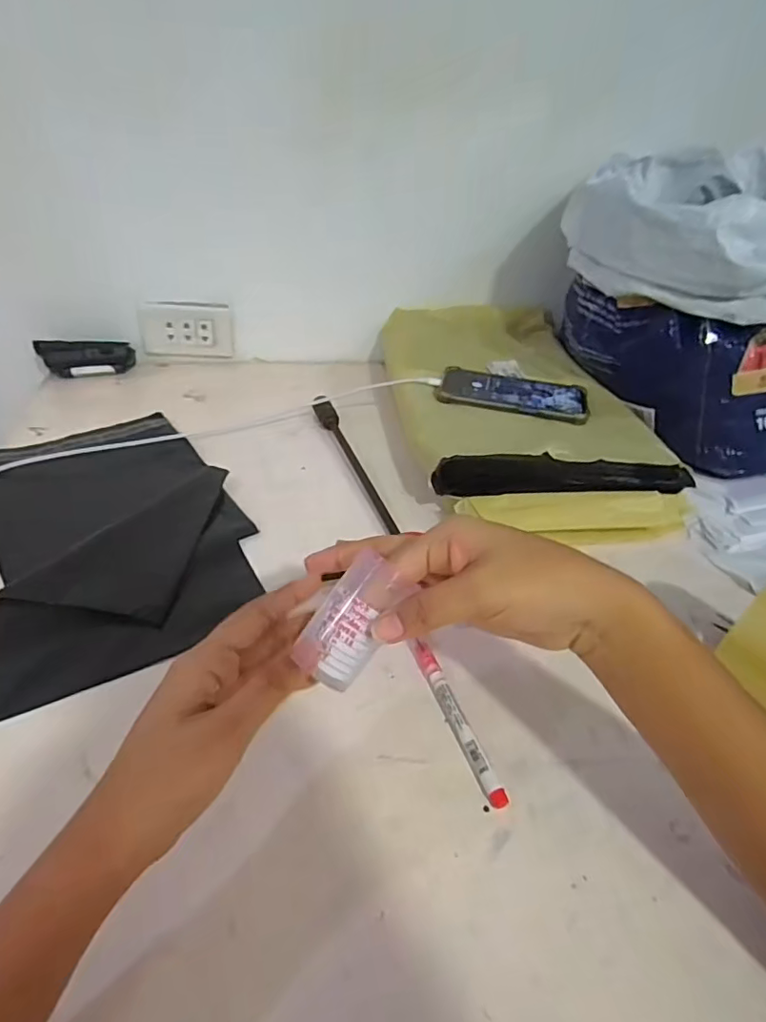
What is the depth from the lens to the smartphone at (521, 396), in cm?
61.5
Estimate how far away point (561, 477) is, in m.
0.502
